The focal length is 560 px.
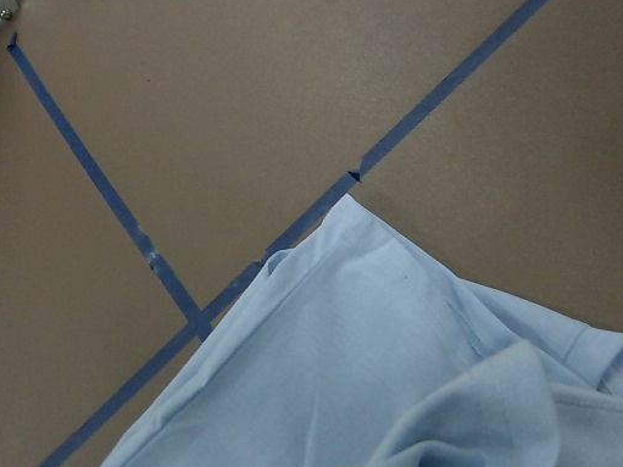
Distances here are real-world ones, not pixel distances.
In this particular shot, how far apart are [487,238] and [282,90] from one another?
17.1 cm

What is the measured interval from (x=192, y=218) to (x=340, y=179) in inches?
4.03

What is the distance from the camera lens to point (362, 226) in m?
0.313

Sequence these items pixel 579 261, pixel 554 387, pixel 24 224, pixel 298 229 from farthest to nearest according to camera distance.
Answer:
pixel 24 224 > pixel 298 229 > pixel 579 261 > pixel 554 387

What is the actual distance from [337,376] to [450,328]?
0.063 meters

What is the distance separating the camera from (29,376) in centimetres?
36.8

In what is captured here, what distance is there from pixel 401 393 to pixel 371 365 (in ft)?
0.068

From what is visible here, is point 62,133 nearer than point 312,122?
No

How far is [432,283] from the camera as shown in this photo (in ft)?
0.947

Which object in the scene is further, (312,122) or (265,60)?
(265,60)

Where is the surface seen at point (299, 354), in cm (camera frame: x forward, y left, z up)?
(30.2, 0.6, -6.4)

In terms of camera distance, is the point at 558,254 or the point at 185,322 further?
the point at 185,322

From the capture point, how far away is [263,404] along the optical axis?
0.981ft

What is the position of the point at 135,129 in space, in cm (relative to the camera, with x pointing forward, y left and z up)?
(41.6, 12.8, 7.6)

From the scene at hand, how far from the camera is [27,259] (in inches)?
16.10

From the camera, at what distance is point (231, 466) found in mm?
293

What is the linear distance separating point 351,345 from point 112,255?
181 mm

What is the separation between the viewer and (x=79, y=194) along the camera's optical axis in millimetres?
413

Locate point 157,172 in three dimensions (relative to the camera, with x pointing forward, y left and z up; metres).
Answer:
(0.392, 0.106, 0.042)

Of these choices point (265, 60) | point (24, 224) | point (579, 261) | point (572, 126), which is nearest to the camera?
point (579, 261)

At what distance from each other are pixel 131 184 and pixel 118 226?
31 mm

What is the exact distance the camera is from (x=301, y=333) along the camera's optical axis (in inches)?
12.03

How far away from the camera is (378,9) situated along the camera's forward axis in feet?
1.217
